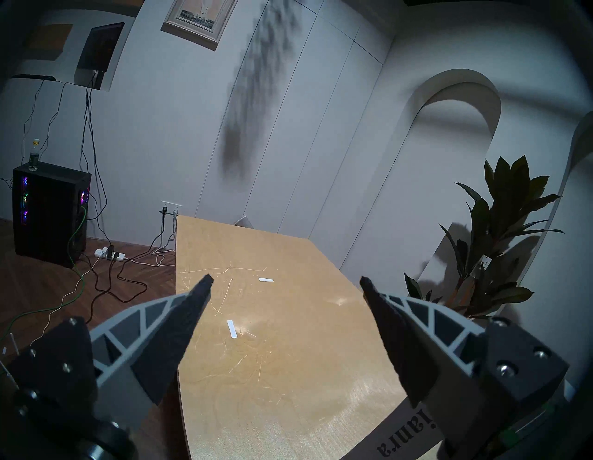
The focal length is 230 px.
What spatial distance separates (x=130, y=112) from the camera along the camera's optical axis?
135.8cm

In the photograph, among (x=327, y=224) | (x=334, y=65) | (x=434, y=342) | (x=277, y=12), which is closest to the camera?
(x=434, y=342)

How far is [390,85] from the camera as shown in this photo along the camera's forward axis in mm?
1859

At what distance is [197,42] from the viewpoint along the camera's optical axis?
52.47 inches

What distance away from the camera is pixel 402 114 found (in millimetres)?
1759

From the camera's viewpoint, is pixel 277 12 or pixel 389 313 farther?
pixel 277 12

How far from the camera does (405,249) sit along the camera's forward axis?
1.731 metres

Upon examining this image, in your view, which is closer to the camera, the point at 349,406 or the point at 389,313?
the point at 389,313

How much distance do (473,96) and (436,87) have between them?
12.79 inches

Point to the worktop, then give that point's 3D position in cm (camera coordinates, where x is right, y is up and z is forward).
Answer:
[272,369], at (-3.0, -24.4, 37.1)

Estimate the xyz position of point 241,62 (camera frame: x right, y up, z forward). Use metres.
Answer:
(-0.354, 1.200, 1.504)

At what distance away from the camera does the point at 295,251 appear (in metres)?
0.906

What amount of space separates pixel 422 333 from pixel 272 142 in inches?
76.77

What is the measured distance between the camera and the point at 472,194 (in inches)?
41.43

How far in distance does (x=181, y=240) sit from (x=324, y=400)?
550 mm

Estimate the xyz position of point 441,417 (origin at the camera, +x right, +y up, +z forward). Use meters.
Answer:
(0.049, -0.061, 0.057)

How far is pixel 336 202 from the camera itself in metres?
2.226

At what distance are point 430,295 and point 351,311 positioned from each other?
3.003ft
